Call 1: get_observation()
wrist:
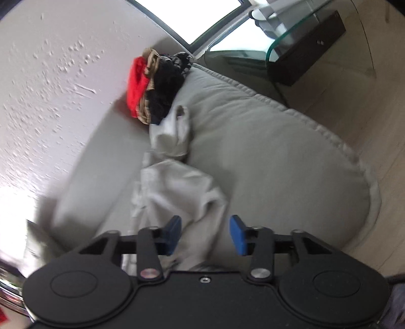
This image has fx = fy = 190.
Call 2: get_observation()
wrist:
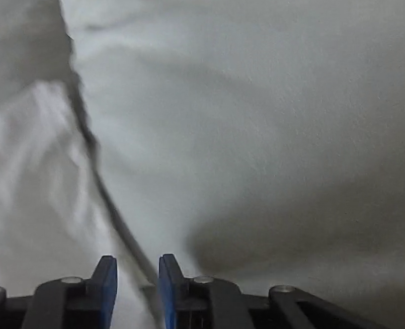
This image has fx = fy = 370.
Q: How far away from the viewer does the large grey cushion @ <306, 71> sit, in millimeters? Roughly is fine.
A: 160 millimetres.
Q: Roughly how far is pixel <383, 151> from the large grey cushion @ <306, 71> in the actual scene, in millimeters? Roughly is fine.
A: 49 millimetres.
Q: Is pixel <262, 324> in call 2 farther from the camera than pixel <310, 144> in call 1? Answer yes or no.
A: No.
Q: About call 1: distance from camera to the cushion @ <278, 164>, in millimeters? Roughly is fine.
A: 197 millimetres.
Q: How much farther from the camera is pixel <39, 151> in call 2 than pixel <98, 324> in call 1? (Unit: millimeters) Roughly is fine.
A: 205 millimetres.
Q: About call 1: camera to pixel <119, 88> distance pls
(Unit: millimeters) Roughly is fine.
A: 707 millimetres.
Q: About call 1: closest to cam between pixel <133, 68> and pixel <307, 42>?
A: Pixel <307, 42>.
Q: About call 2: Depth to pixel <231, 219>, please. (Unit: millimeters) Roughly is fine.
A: 158 millimetres.
